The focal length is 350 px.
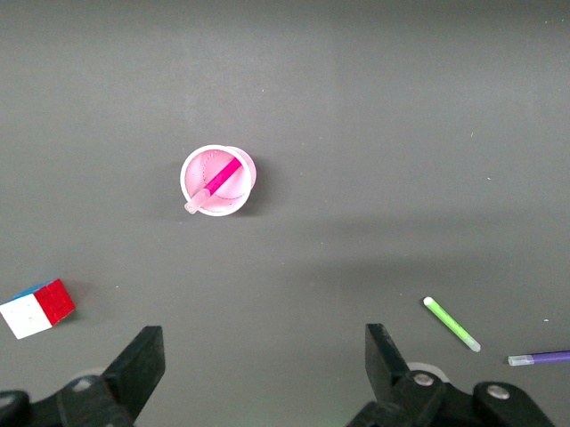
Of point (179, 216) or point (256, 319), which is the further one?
point (256, 319)

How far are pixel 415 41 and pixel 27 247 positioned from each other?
681 mm

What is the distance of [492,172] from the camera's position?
20.76 inches

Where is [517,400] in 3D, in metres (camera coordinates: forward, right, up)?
(0.093, 0.063, -0.050)

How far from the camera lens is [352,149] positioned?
522 millimetres

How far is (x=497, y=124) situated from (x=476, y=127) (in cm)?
3.1

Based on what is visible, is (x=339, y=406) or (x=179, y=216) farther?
(x=339, y=406)

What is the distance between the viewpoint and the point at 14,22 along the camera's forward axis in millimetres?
486

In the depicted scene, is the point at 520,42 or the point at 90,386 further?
the point at 520,42

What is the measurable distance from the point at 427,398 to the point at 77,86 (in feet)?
1.934

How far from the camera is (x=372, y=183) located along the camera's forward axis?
0.533 m

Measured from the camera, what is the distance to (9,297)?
1.890 ft

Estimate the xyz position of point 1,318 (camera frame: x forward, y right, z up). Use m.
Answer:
(0.585, -0.489, -0.172)

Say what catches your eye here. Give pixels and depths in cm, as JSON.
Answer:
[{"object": "colour cube", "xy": [38, 308], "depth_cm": 51.8}, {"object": "pink cup", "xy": [248, 172], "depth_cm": 44.0}]

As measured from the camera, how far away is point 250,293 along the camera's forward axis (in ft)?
1.880

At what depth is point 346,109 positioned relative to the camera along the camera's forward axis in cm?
50.9

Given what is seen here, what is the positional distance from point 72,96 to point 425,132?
528 mm

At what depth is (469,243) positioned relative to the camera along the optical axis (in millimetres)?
553
